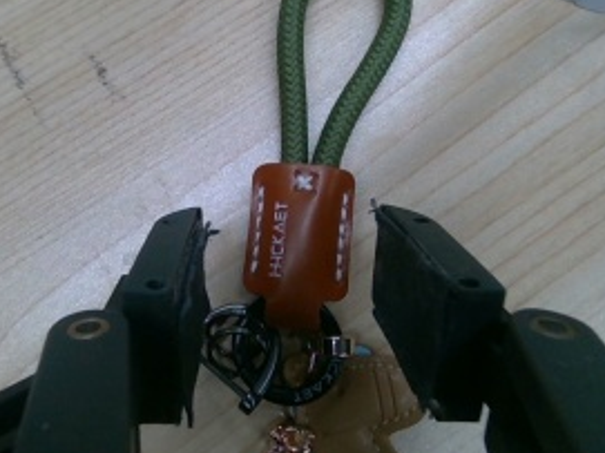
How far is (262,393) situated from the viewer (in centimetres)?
11.6

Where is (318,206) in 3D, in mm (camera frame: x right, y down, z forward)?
(3, -5, 118)

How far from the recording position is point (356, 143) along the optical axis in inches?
5.19

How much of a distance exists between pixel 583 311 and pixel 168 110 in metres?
0.121

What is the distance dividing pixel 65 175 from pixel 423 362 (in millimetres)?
100

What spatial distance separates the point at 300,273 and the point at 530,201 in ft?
0.213

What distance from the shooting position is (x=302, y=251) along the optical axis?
0.384 ft

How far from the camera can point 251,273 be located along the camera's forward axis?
4.67 inches

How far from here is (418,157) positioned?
0.133 m

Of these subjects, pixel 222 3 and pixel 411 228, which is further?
pixel 222 3

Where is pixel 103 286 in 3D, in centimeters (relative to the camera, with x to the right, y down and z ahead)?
(-5.3, 1.6, 12.4)

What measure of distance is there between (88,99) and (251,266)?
0.065 meters

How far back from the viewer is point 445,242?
8.5cm

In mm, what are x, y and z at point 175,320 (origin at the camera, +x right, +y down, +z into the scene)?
(-19, 14, 72)

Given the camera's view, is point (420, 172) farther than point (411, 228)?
Yes

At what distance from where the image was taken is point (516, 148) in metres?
0.135

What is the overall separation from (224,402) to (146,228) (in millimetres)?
50

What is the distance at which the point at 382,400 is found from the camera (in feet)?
0.402

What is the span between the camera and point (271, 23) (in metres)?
0.132

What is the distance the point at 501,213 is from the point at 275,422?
8.0cm

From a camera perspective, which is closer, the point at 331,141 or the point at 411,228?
the point at 411,228
